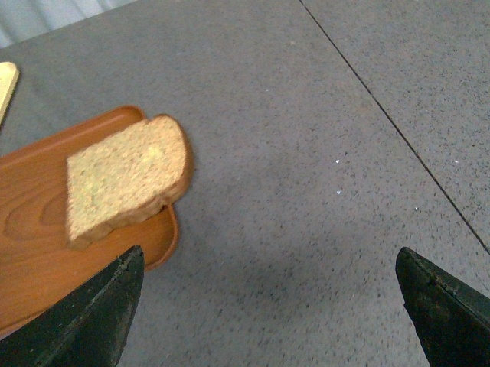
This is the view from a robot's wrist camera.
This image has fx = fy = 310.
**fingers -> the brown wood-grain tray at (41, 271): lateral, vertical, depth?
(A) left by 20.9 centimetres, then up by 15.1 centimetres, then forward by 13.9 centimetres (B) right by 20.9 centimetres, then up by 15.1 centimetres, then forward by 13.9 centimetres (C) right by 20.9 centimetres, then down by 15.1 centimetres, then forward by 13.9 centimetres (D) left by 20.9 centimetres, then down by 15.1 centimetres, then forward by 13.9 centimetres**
D

